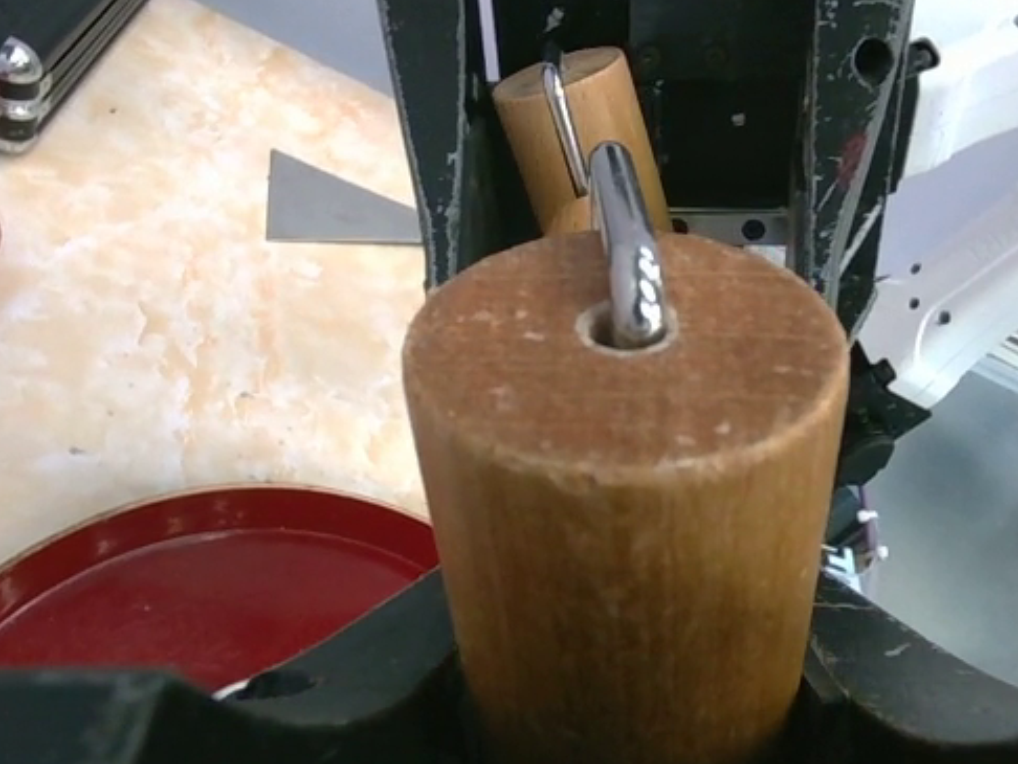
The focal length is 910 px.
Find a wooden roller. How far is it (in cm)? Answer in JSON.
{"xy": [629, 465], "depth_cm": 5.3}
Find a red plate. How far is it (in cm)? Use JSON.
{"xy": [216, 578], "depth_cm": 40.0}
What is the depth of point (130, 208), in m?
0.500
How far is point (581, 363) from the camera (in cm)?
6.1
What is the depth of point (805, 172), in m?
0.179
